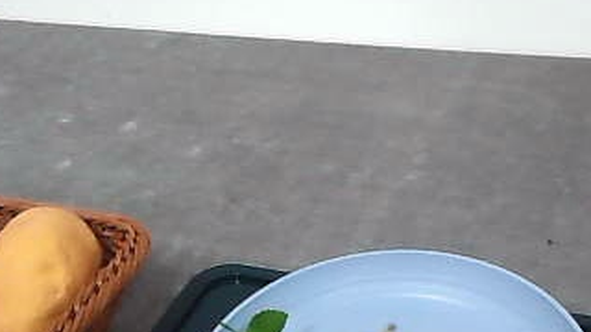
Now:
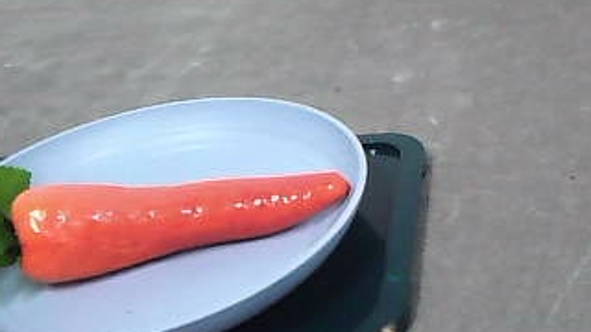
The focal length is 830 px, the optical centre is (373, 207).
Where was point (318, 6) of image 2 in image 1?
[528, 126]
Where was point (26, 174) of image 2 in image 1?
[285, 317]
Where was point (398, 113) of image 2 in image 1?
out of view
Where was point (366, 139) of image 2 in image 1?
[586, 323]
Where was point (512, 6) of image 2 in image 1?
out of view
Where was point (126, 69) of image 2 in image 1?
[346, 169]
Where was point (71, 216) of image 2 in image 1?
out of view
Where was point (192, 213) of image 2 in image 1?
out of view
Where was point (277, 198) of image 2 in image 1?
out of view
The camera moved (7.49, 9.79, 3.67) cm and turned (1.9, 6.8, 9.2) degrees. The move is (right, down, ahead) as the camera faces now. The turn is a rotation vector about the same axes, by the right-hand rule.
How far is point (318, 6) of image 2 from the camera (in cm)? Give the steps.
Same point in image 1: (528, 126)
Lens distortion: small
With the camera's turn undone = (528, 126) rotated by (-1.9, -6.8, -9.2) degrees = (415, 139)
Disparity in y = 139 - 6 = 133 px
Pixels from centre = 139 - 207 = -68 px
Depth = (focal length * move down - pixels from centre * move ahead) / disparity = (830 * 9.79 - (-68) * 3.67) / 133 = (8125.7 - (-249.56)) / 133 = 8375.26 / 133 = 63.0 cm
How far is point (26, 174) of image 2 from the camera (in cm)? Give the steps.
Same point in image 1: (285, 317)
Lens distortion: small
With the camera's turn undone = (285, 317) rotated by (-1.9, -6.8, -9.2) degrees = (205, 368)
Disparity in y = 368 - 174 = 194 px
Pixels from centre = 368 - 207 = 161 px
Depth = (focal length * move down - pixels from centre * move ahead) / disparity = (830 * 9.79 - 161 * 3.67) / 194 = (8125.7 - 590.87) / 194 = 7534.83 / 194 = 38.8 cm
